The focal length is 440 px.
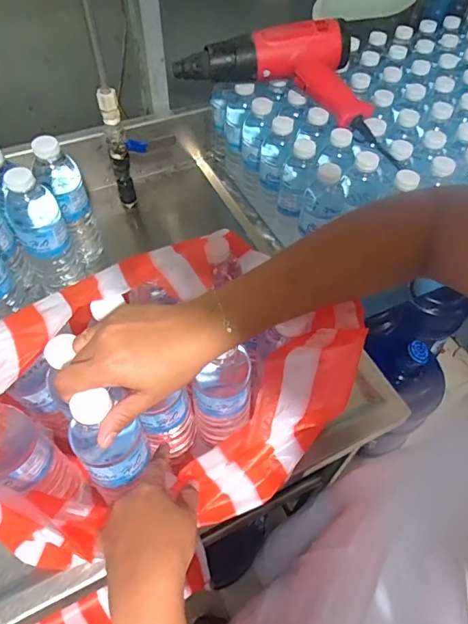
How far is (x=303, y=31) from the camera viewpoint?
660mm

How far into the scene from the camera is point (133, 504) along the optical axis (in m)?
0.357

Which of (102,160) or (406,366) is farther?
(406,366)

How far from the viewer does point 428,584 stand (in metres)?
0.233

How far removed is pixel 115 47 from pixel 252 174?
0.299 metres

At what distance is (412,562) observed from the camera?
249mm

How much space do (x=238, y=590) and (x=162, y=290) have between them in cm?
114.7

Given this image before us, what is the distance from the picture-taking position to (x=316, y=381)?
0.373 metres

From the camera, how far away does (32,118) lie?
0.768 meters

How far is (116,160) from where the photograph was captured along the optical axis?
70.3 centimetres

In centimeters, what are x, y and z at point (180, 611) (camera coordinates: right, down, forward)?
(-3.6, 20.1, 29.4)

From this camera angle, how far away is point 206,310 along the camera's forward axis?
35.4 centimetres

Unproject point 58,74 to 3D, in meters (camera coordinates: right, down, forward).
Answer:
(-0.287, -0.388, 0.736)

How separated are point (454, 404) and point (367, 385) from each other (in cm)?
123.5

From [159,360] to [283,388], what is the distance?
0.117 metres

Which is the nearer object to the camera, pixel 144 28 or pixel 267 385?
pixel 267 385

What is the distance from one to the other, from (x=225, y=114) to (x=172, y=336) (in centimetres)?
57.5

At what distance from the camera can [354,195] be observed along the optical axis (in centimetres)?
69.5

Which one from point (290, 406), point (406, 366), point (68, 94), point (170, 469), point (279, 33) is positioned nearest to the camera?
point (290, 406)

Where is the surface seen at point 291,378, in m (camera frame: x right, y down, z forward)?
(0.050, 0.058, 0.383)

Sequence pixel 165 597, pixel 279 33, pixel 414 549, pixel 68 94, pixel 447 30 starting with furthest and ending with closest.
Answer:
pixel 447 30
pixel 68 94
pixel 279 33
pixel 165 597
pixel 414 549

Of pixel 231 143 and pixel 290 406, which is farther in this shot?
pixel 231 143

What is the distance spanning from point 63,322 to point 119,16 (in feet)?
1.860
